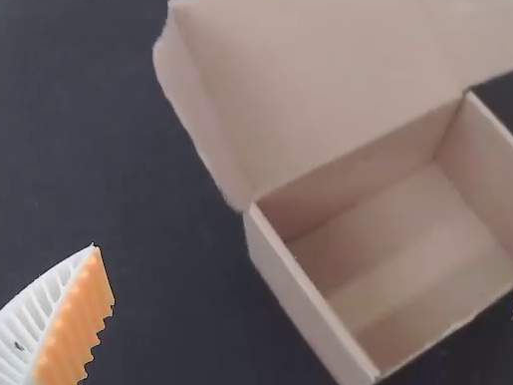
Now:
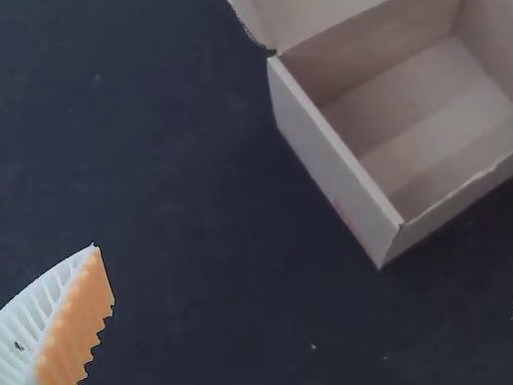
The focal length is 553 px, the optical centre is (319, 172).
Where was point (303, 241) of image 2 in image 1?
[276, 376]
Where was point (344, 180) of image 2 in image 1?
[319, 328]
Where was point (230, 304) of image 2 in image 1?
out of view
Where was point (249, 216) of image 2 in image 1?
[222, 349]
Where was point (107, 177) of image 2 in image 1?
hidden
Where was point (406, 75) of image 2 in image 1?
[384, 206]
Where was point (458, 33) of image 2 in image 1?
[439, 160]
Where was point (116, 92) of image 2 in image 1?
[89, 208]
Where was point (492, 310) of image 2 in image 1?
out of view
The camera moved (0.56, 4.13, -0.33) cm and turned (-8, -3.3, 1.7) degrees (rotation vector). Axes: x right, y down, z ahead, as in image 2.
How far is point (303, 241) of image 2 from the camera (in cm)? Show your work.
Match in image 1: (276, 376)
Lens distortion: too large to triangulate
Depth by eye ≈ 36.6 cm
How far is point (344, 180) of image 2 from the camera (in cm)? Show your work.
Match in image 1: (319, 328)
Lens distortion: too large to triangulate
Depth by eye ≈ 31.5 cm
